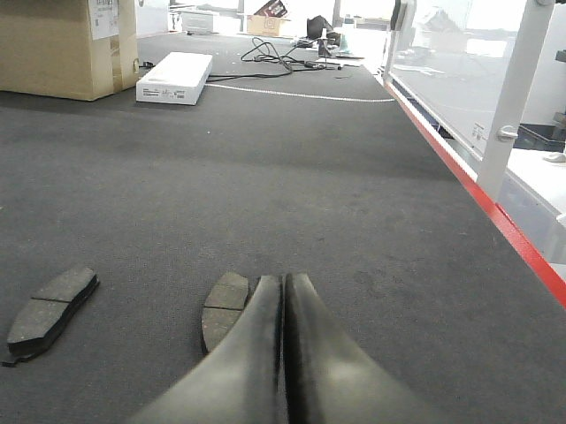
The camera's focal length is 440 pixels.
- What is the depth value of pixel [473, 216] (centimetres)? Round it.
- I'd estimate 61 centimetres.
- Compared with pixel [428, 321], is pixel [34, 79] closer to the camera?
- no
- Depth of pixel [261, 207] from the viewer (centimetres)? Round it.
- About 58 centimetres from the camera.
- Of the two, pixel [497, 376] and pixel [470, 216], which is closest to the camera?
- I'd say pixel [497, 376].
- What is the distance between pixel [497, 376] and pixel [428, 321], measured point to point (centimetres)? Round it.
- ~7 centimetres
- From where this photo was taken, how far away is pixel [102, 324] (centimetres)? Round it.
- That's 36 centimetres.
